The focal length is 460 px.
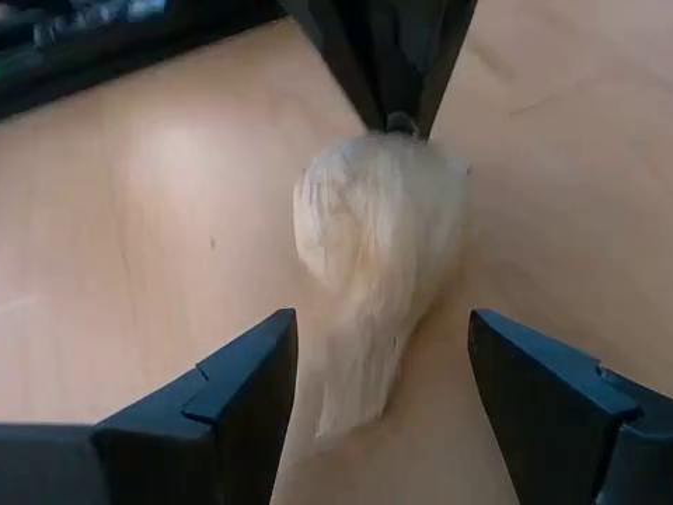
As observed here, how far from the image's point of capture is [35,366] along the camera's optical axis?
137 millimetres

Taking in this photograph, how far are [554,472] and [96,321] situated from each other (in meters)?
0.132

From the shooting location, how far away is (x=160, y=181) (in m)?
0.182

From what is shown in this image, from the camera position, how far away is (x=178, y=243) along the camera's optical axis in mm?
159

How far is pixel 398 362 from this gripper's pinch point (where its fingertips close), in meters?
0.009

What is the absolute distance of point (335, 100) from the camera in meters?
0.196

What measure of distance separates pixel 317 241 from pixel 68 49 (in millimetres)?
186

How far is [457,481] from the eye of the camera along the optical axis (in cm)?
9.8

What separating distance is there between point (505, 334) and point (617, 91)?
0.434 ft

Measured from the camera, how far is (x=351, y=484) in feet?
0.331

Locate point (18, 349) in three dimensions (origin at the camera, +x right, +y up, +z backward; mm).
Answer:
(-99, -30, -142)

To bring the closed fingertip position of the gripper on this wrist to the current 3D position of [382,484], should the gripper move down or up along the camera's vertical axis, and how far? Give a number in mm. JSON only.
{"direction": "down", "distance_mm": 31}

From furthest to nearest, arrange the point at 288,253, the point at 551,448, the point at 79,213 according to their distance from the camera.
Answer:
1. the point at 79,213
2. the point at 288,253
3. the point at 551,448

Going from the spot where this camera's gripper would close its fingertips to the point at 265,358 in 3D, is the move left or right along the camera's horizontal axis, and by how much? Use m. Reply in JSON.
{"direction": "left", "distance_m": 0.025}

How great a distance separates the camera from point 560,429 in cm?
7.3

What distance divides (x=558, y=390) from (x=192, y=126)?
0.593 feet

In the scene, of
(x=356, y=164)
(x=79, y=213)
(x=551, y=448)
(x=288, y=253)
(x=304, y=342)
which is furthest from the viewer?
(x=79, y=213)

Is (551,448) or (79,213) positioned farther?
(79,213)

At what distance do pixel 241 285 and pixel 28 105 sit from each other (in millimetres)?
171

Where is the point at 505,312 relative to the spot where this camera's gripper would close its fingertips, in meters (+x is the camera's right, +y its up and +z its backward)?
(0.033, 0.004, -0.012)

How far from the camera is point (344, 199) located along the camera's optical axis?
103 millimetres

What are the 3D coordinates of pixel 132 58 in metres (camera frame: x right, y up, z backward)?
(-0.102, 0.097, -0.229)

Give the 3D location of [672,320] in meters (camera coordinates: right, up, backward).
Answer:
(0.085, -0.017, -0.111)

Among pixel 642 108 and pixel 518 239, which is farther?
pixel 642 108

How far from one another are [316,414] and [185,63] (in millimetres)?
204

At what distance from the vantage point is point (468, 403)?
0.108 m

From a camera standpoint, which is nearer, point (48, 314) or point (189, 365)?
point (189, 365)
